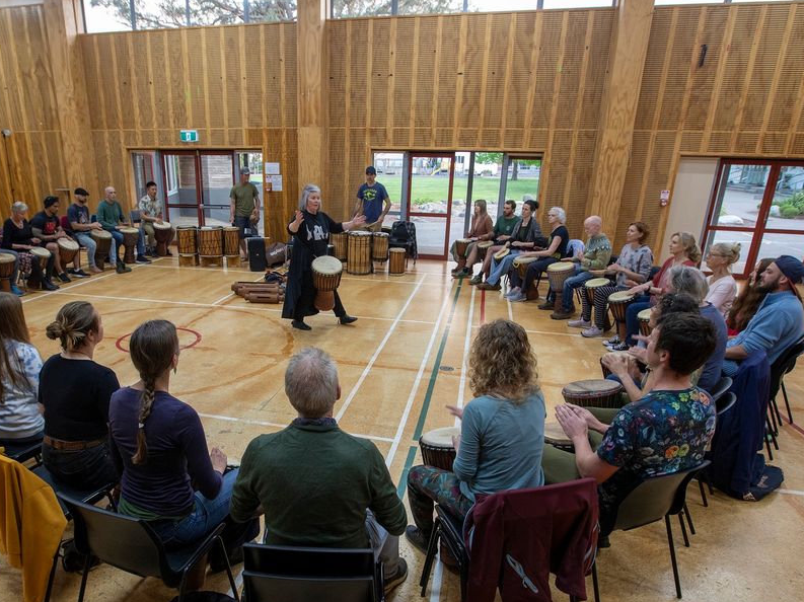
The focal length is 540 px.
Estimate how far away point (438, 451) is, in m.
3.03
